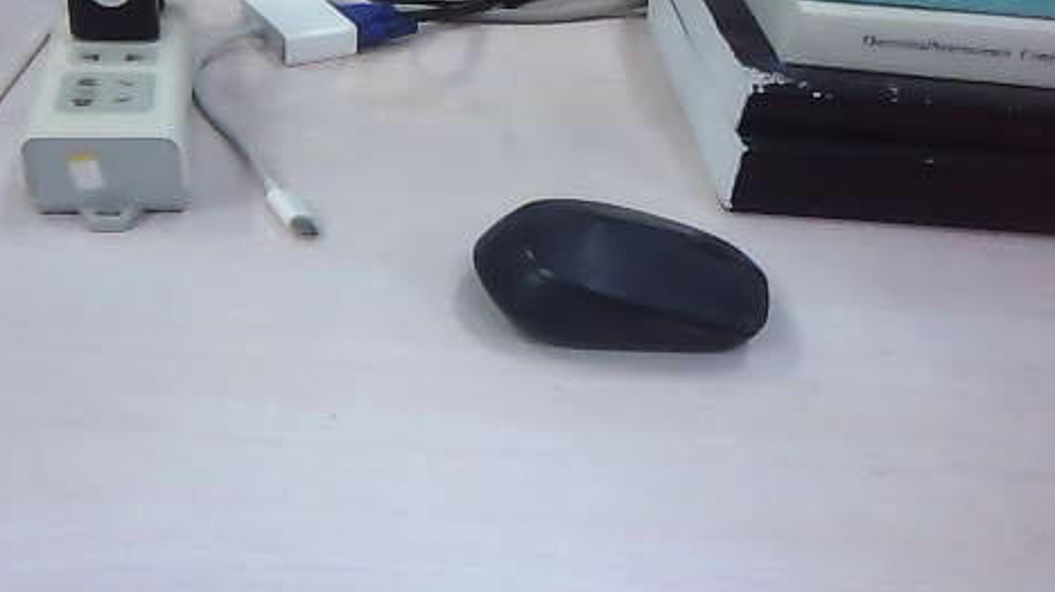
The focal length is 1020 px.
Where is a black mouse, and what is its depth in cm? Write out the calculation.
Position in the image: (622, 274)
Edges: (476, 267), (769, 288)
Apparent span = sqrt((769 - 476)^2 + (288 - 267)^2) = 294 px
Actual span ≈ 9.7 cm
Distance from the camera = focal length * actual span / apparent span = 1020 * 9.7 / 294 = 33.7 cm
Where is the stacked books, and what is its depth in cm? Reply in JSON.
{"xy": [882, 123], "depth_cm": 40.0}
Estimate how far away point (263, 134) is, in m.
0.443
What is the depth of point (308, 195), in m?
0.405
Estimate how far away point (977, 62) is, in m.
0.408
